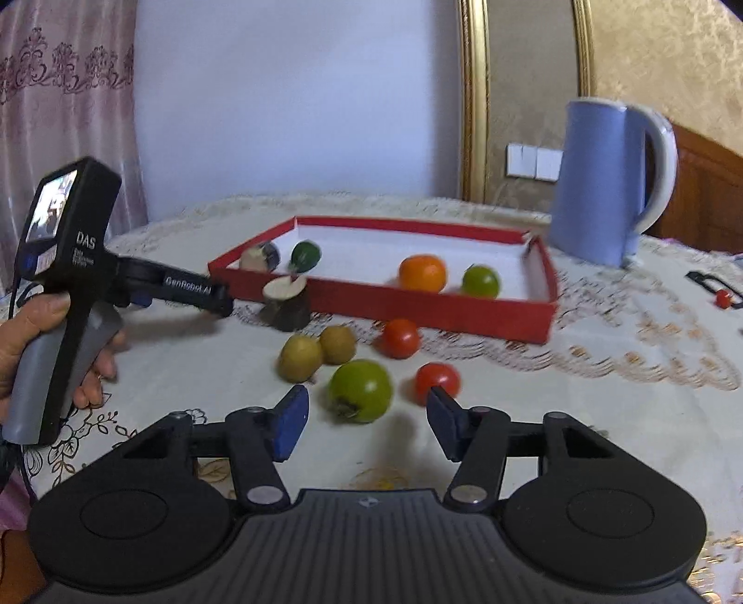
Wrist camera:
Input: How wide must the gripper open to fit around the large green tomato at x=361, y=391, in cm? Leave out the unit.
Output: 3.5
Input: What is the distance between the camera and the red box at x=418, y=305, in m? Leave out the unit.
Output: 0.256
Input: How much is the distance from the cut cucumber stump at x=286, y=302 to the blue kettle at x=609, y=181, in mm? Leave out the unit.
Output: 420
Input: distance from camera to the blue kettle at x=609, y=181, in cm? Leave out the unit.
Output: 35.1
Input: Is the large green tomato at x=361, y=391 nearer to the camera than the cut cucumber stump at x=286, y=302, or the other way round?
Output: large green tomato
